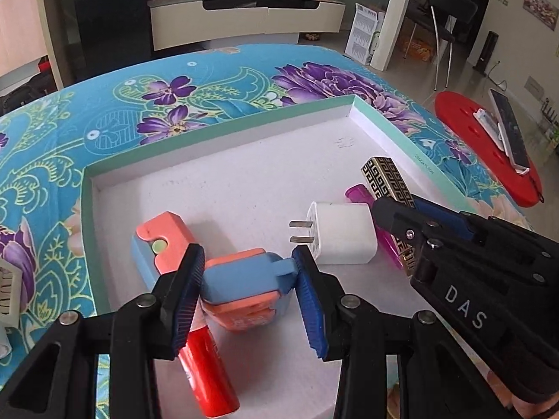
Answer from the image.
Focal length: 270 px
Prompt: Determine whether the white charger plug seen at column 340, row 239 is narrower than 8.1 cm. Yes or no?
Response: yes

